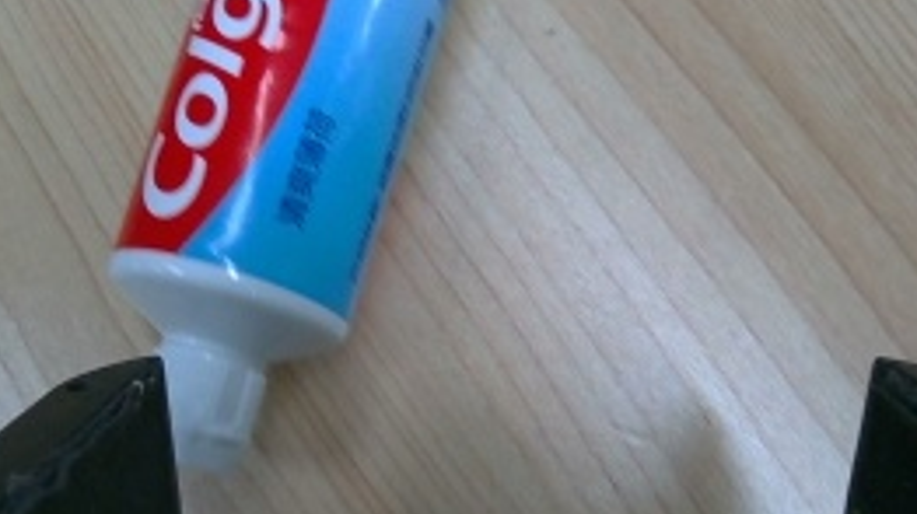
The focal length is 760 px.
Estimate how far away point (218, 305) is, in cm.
10.6
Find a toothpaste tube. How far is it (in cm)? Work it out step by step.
Position in the image: (313, 36)
Opposite edges: (152, 143), (376, 213)
Span in the image = sqrt((376 - 152)^2 + (213 - 143)^2) = 235 px
Real span ≈ 3.4 cm
Depth = focal length * real span / span in the image = 760 * 3.4 / 235 = 11.0 cm
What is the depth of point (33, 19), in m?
0.152
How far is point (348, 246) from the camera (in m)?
0.114
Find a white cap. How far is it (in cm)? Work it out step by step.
Position in the image: (215, 379)
Opposite edges: (211, 344), (211, 470)
Span in the image = 470 - 344 = 126 px
Real span ≈ 1.8 cm
Depth = focal length * real span / span in the image = 760 * 1.8 / 126 = 10.9 cm
